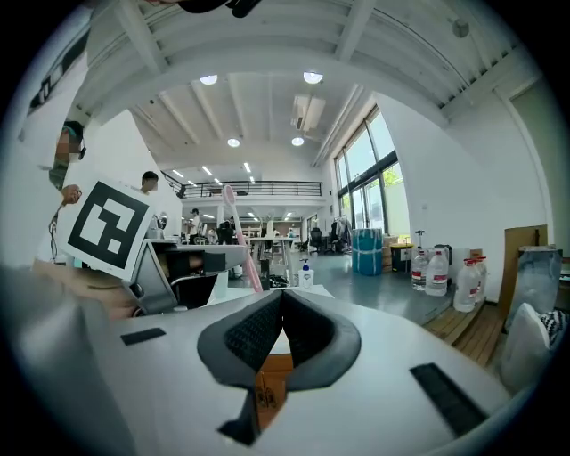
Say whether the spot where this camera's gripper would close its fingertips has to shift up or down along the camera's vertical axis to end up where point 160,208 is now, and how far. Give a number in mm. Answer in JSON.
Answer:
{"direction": "up", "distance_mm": 537}

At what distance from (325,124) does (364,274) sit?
5263mm

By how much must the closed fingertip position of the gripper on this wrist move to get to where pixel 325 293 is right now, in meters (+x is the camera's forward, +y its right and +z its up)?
(0.472, 0.194, -0.266)

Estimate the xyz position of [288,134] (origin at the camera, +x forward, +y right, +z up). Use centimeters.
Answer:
(560.3, 11.4, 425.8)

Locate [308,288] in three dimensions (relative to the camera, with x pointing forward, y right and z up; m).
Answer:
(0.617, 0.112, -0.305)

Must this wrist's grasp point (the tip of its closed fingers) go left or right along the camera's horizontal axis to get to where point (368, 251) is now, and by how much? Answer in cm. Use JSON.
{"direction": "right", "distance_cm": 149.0}

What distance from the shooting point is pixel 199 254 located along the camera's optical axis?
123 mm

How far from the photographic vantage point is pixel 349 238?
426.0 cm

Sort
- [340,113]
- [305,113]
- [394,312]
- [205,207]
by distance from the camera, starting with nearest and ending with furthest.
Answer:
[394,312] → [340,113] → [305,113] → [205,207]

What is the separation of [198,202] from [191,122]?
3.831 m

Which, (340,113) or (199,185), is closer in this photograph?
(340,113)

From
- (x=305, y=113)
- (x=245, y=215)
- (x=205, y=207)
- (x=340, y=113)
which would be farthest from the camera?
(x=245, y=215)

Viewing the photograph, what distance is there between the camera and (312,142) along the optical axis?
5596 mm

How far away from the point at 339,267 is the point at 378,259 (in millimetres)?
1030

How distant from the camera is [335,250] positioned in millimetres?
4760

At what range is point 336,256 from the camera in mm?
4333

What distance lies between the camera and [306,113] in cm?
380.6

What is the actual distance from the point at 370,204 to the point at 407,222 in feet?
4.396

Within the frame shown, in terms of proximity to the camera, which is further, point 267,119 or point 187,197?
point 187,197

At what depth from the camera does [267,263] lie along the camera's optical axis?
0.609m

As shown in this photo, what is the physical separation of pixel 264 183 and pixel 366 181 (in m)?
4.443

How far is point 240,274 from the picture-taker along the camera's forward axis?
2.172m

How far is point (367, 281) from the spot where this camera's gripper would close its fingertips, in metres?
2.400

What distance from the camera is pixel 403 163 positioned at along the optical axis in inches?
78.92

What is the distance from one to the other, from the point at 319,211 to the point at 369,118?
4549 millimetres

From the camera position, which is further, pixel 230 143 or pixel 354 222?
pixel 230 143

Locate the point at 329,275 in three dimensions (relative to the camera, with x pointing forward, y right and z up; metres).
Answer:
(2.486, 0.872, -0.985)
